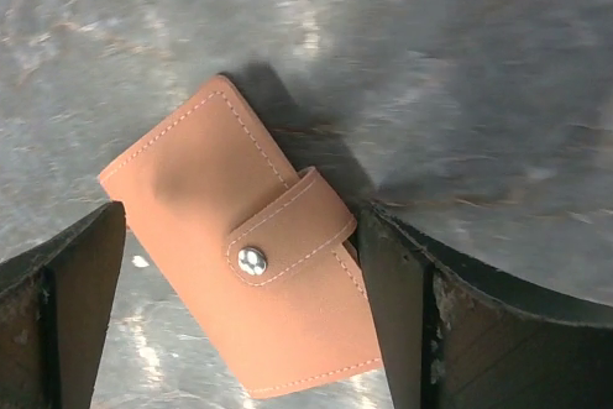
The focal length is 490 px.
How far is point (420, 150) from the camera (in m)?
0.136
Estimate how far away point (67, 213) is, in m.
0.224
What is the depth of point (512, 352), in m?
0.065
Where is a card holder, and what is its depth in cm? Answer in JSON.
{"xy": [246, 234], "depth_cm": 14.8}
